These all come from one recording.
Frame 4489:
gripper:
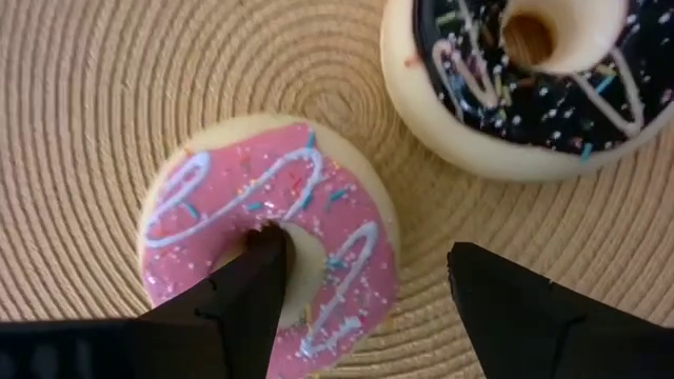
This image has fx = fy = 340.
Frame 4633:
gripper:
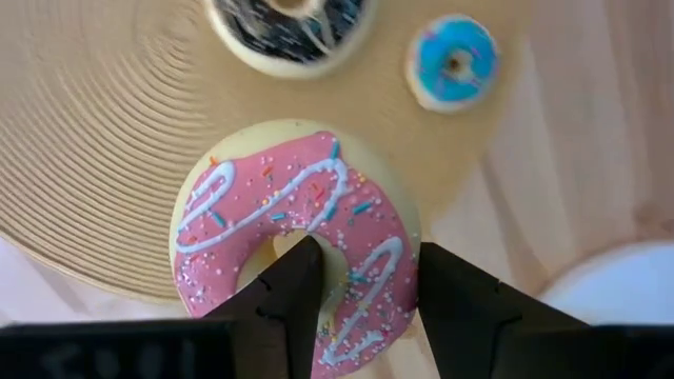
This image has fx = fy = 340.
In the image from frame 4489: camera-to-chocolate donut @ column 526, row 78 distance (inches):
3.3
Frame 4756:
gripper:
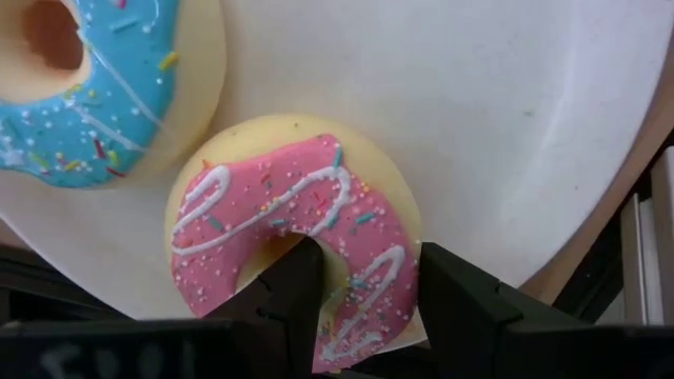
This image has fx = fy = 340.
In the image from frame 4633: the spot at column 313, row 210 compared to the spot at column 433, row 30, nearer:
spot at column 313, row 210
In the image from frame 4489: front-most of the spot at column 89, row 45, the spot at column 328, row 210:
spot at column 328, row 210
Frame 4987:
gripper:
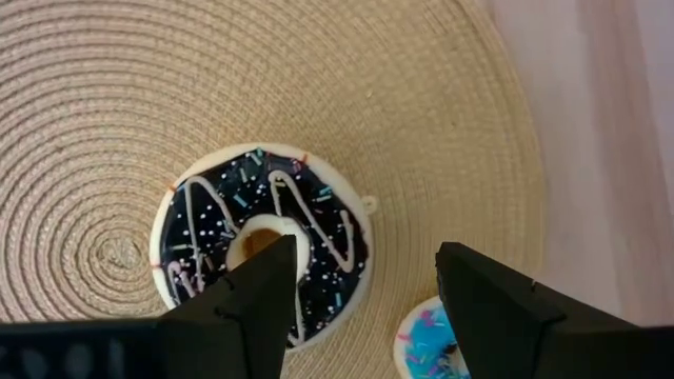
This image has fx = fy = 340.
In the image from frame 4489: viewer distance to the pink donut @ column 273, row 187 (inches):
3.7
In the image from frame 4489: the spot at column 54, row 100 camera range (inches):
5.0
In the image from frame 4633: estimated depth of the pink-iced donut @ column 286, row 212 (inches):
3.6
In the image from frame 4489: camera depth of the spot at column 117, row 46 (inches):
4.8
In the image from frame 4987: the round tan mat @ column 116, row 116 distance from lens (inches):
5.4
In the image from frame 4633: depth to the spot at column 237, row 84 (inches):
7.7
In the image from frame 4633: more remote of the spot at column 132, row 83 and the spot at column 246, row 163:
spot at column 132, row 83
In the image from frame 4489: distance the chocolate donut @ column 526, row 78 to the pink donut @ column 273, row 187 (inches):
2.8
